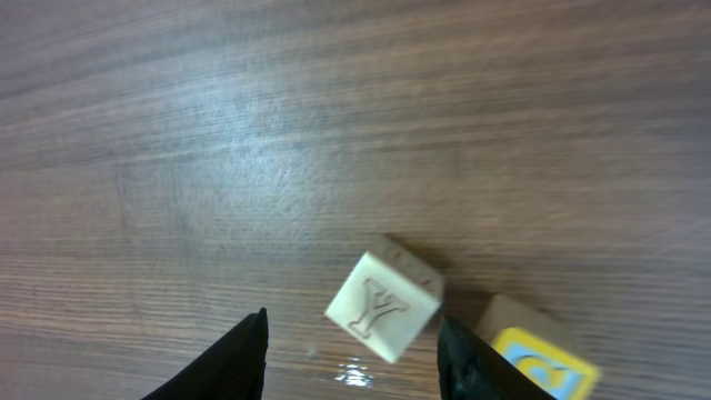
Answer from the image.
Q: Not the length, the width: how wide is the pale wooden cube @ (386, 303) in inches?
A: 1.2
